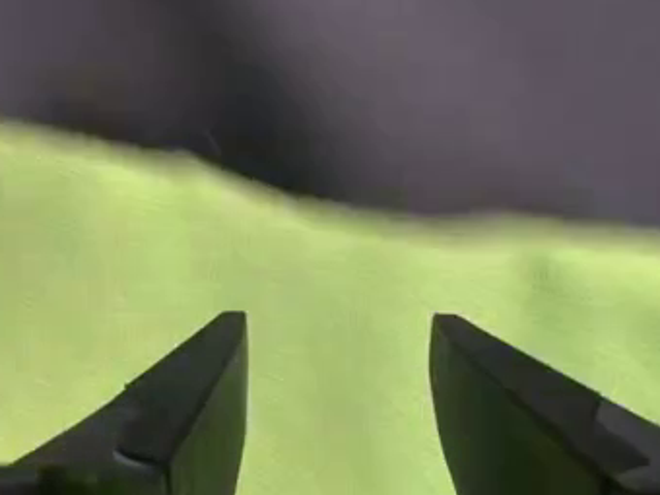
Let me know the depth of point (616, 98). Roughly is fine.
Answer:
~158 mm
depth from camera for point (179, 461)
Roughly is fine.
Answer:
~60 mm
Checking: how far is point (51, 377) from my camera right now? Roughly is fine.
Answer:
~202 mm
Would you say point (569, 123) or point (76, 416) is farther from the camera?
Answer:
Point (76, 416)
